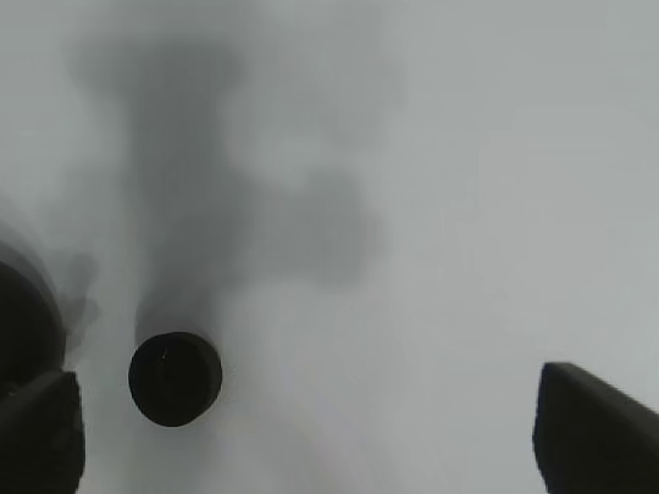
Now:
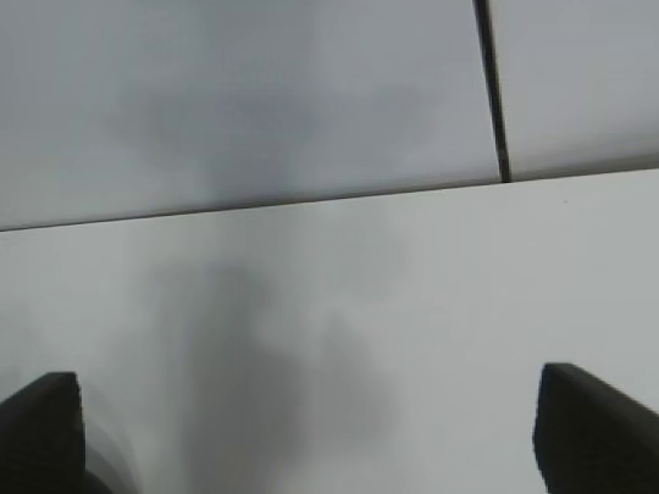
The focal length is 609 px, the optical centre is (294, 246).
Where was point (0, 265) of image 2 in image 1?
out of view
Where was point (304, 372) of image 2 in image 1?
[277, 88]
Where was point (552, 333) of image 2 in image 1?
[570, 35]
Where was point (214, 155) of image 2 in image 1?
out of view
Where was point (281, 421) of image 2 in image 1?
[251, 143]
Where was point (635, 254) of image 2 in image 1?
out of view
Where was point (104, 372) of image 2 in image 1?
[47, 91]
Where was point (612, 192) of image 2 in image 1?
out of view
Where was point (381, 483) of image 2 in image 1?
[359, 204]
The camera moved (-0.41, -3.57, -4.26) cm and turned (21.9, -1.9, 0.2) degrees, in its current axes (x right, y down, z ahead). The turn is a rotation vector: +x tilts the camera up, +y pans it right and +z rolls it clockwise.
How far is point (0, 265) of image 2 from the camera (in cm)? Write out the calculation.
Match in image 1: out of view, so can't triangulate
Depth by eye ≈ 50.1 cm
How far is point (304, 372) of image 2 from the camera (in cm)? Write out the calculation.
Match in image 1: (277, 88)
Lens distortion: small
With the camera's turn undone = (277, 88) rotated by (-21.9, 1.9, -0.2) degrees = (297, 325)
Parallax in y = 325 - 372 = -47 px
Pixels from centre = 325 - 246 = 79 px
Depth = (focal length × move down - pixels from centre × move ahead) / parallax = (609 × (-3.57) - 79 × (-4.26)) / (-47) = (-2174.13 - (-336.54)) / (-47) = -1837.59 / (-47) = 39.1 cm
